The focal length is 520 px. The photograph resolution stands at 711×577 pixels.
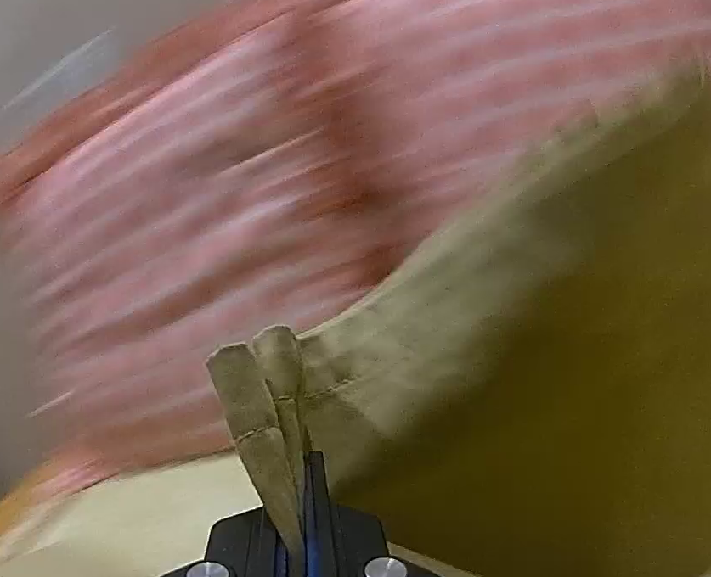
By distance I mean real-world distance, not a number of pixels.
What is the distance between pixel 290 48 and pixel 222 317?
0.279 meters

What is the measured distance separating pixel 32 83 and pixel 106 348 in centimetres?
41.2

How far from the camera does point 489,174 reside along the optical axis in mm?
384

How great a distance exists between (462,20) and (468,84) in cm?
5.9

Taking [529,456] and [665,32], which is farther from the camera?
[665,32]

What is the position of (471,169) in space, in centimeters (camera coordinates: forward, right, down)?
(39.5, 9.1, -9.3)

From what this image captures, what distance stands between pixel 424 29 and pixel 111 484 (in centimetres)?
57.3

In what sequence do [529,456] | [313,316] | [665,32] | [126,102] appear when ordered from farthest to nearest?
[126,102] → [313,316] → [665,32] → [529,456]

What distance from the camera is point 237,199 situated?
0.486m

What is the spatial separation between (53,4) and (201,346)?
54.0 centimetres

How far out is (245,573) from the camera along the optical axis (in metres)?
0.080

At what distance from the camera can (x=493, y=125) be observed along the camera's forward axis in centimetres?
37.8

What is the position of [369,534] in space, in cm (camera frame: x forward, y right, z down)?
(8.9, 0.4, 4.5)

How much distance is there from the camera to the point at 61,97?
0.595 m

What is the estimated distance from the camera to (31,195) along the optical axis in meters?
0.578

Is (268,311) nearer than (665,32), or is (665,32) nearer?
(665,32)

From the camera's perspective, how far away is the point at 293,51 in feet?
1.594

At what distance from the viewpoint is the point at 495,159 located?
0.380m

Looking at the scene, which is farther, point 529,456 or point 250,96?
point 250,96

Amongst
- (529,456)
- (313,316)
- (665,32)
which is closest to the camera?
(529,456)

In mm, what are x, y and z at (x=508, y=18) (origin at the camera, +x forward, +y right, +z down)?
(366, 127, -217)

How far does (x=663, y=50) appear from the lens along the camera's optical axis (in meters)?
0.323

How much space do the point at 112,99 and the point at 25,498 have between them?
55.2 centimetres
